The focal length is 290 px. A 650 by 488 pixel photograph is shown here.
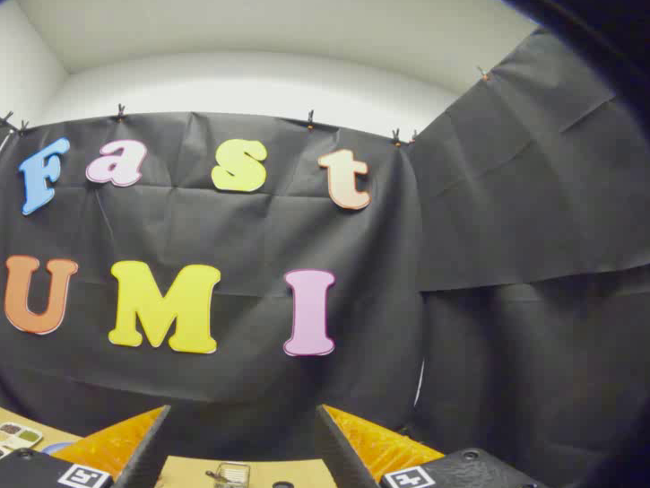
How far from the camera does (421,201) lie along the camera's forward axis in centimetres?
108.9

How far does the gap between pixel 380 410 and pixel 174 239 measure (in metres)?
0.98

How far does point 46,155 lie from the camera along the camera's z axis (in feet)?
2.36

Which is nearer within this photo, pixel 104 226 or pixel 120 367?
pixel 120 367

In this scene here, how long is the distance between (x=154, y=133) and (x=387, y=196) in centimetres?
93.6

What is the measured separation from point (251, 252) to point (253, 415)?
61.9cm

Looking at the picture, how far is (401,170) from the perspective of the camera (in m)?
1.15

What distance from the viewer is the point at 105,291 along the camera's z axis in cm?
71.3

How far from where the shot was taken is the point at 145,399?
64.0 centimetres

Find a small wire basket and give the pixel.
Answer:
(231, 483)

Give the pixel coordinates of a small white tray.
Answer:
[14,435]

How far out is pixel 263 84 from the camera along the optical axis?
1.15 metres

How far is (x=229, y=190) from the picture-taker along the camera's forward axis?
0.94m

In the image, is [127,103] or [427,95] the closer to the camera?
[127,103]

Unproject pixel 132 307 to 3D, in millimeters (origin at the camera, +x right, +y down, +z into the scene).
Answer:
(-592, 216, 731)

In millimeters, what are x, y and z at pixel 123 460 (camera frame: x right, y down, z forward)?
(-66, 88, 53)

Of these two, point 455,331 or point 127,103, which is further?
point 127,103

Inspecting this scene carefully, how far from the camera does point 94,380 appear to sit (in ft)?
1.94

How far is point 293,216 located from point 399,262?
41.0cm
